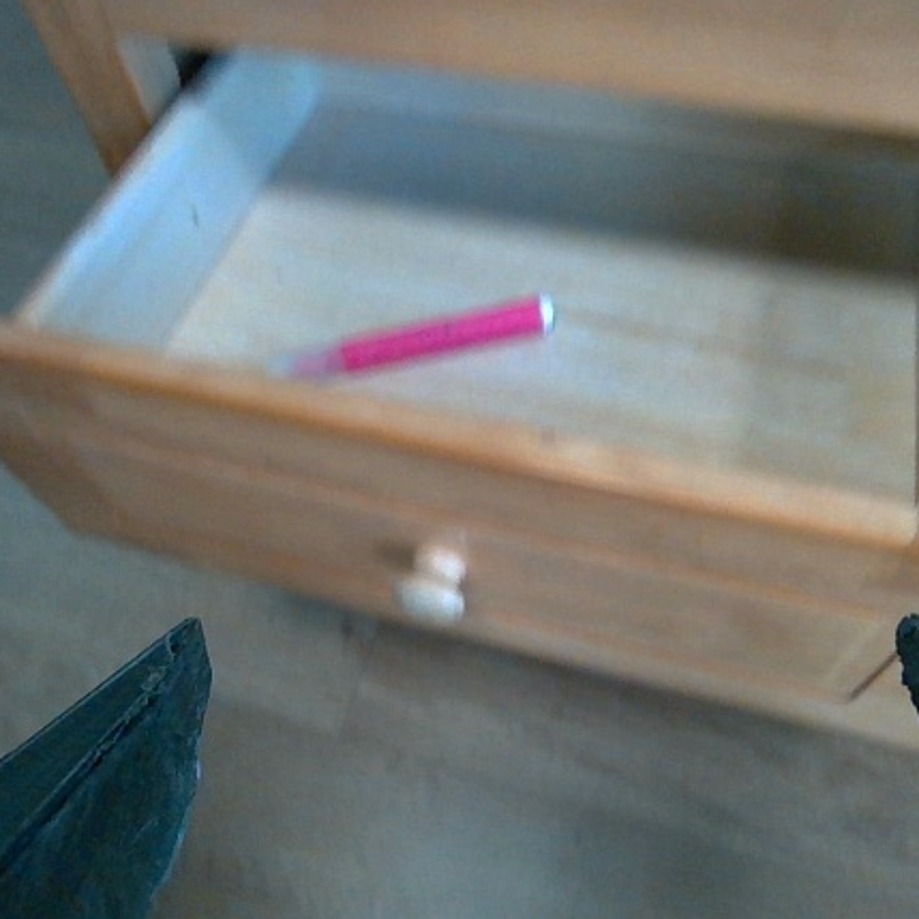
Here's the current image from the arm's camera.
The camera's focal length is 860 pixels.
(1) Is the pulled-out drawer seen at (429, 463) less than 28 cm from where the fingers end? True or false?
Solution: true
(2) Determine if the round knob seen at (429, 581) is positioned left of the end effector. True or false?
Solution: true
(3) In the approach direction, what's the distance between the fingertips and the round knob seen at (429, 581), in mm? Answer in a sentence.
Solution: The along-axis distance from the fingertips to the round knob seen at (429, 581) works out to 149 mm.
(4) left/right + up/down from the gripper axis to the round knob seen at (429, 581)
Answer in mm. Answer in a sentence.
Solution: To line the gripper up with the round knob seen at (429, 581) in its own frame, it should move 23 mm to the left and 110 mm down.
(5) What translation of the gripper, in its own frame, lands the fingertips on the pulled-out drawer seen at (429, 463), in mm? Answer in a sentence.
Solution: Measured from the fingertips in the gripper frame, the pulled-out drawer seen at (429, 463) lies 20 mm to the left, 51 mm down and 127 mm forward.
